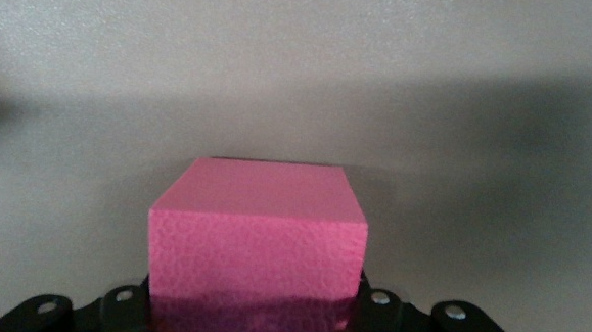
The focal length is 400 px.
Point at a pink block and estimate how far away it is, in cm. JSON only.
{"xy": [258, 242], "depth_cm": 10.6}
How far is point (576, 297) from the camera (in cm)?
18.4
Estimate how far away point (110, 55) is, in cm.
16.0
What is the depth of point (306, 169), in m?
0.158
